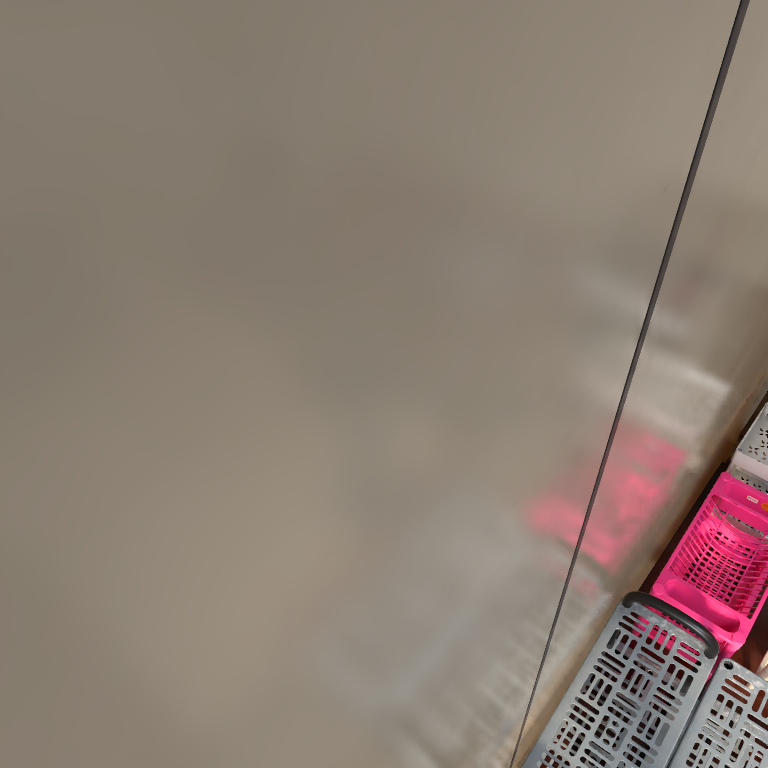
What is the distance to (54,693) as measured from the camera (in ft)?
0.604

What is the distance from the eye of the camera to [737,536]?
1.697 metres

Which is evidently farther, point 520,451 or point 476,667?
point 476,667

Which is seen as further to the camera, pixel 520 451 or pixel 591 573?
pixel 591 573

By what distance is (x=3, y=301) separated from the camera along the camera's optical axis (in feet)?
0.401

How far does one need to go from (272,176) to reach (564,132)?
147mm

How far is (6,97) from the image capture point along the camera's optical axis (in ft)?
0.352

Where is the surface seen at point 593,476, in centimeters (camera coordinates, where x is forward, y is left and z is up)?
(64.6, -19.0, -8.4)

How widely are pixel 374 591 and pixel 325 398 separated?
0.150 metres

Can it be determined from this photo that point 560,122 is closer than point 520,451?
Yes

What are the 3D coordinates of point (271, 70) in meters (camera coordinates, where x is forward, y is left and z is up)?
(0.144, 0.023, 0.063)

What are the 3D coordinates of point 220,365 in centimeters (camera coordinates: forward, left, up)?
(17.4, 4.0, 0.5)

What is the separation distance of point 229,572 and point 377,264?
0.106 meters

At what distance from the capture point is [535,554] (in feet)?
1.986

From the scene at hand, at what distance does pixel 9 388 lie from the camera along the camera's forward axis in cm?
13.1

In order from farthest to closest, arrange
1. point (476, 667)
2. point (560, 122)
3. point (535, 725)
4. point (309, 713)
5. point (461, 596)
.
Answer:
1. point (535, 725)
2. point (476, 667)
3. point (461, 596)
4. point (309, 713)
5. point (560, 122)

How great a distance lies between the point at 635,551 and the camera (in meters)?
1.394

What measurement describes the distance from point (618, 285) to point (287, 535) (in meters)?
0.265

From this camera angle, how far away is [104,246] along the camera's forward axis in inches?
5.23

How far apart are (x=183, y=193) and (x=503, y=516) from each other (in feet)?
1.184

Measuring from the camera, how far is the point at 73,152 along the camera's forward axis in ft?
0.392

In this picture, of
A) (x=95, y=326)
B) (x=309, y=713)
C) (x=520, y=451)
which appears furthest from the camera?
(x=520, y=451)

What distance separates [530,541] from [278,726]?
0.294 meters
